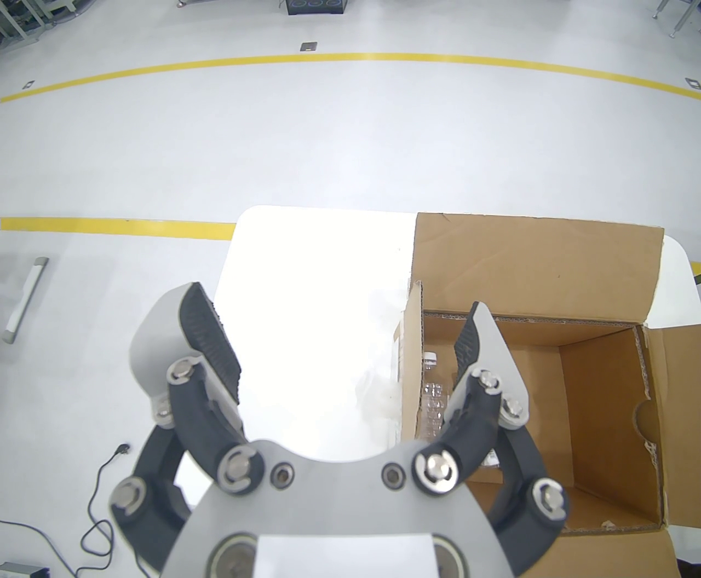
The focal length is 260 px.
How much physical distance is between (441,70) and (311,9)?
1.23 meters

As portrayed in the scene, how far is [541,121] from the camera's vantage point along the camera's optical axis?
1466 millimetres

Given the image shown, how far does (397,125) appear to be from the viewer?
4.921 feet

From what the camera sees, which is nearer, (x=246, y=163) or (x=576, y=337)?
(x=576, y=337)

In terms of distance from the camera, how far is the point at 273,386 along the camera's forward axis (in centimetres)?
46.8

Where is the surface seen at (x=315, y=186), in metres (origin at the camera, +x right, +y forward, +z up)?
(-0.138, 1.381, 0.558)

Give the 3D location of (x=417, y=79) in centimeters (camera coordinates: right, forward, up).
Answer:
(49.2, 163.0, 137.9)

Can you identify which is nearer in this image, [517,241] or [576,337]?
[517,241]

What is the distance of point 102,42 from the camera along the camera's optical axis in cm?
212.6

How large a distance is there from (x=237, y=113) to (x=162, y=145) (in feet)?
1.67

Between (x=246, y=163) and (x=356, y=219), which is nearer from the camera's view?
(x=356, y=219)

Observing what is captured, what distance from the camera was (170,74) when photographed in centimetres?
182.1

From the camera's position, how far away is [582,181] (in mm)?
1311

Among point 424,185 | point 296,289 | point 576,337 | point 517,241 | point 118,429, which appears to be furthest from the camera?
point 424,185

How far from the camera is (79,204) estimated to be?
144.9cm

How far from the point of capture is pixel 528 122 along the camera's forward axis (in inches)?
57.64

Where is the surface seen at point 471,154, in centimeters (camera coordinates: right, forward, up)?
(71.4, 140.2, 75.7)

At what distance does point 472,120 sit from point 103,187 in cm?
222.3

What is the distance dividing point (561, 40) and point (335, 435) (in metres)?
3.04

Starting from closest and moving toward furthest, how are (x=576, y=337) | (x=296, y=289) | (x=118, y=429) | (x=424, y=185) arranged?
1. (x=576, y=337)
2. (x=296, y=289)
3. (x=118, y=429)
4. (x=424, y=185)

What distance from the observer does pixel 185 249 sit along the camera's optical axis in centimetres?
129.9

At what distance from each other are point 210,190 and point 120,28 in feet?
8.32

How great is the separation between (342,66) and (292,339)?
2029mm
